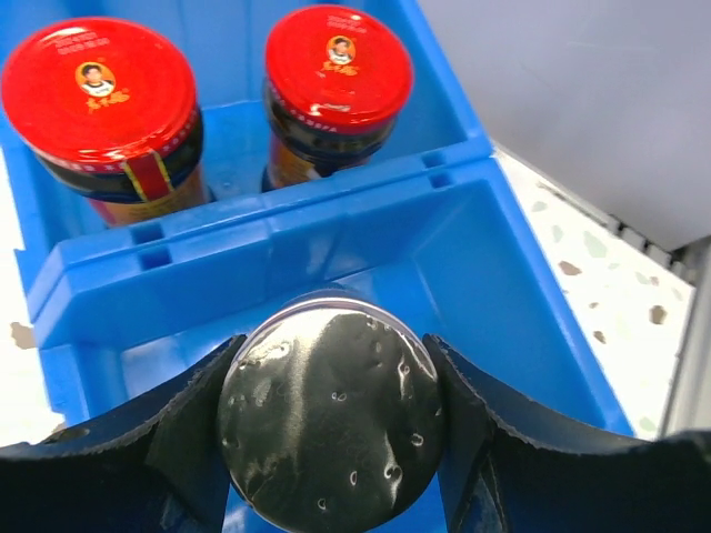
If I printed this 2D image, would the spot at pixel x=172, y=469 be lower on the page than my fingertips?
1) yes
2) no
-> 1)
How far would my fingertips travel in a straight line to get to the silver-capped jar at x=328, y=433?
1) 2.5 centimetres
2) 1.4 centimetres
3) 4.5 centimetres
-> 3)
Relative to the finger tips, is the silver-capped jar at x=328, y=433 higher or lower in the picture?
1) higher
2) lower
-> 2)
